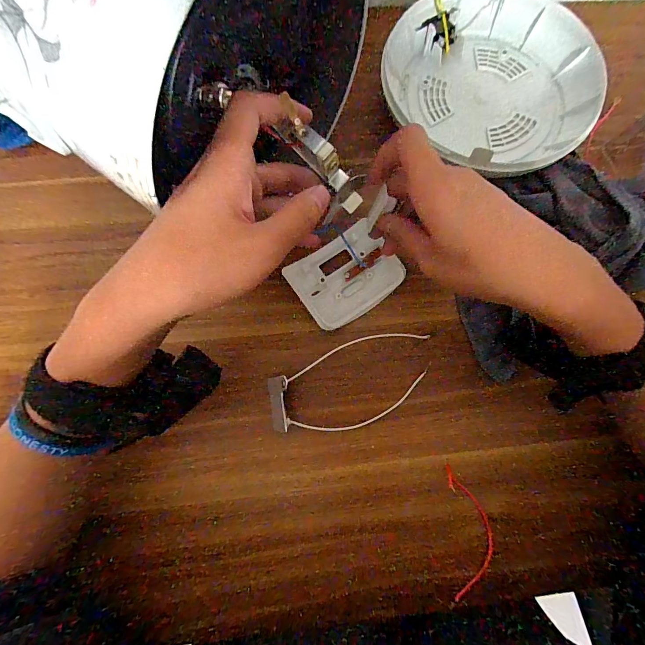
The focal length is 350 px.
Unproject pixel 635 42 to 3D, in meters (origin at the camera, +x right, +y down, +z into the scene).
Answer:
(0.354, -0.313, 0.371)

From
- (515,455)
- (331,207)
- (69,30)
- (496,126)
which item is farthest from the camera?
(496,126)

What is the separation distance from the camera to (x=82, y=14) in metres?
0.164

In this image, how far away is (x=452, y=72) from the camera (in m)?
0.353

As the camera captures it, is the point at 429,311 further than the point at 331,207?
Yes

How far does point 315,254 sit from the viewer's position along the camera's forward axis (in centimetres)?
33.2

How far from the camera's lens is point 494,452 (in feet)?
0.974

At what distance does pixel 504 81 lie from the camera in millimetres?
348

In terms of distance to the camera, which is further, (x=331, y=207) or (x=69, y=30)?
(x=331, y=207)

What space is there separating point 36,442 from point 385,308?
265 millimetres

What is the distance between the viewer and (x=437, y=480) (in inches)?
12.17

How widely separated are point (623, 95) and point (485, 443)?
0.405 meters

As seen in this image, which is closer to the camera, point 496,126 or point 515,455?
point 515,455

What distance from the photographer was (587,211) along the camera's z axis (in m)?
0.284

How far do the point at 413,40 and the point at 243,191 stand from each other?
0.965ft

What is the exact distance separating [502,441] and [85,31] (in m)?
0.375

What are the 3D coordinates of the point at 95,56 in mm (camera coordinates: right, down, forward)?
(-100, -118, 170)

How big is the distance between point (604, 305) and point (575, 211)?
12.1cm

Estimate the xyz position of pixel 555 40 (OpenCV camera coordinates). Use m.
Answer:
(0.239, -0.285, 0.344)

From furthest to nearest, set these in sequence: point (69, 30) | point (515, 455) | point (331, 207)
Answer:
point (515, 455)
point (331, 207)
point (69, 30)

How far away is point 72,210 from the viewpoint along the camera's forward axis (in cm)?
39.2

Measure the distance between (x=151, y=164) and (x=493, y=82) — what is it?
347 millimetres

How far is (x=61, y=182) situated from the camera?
392mm
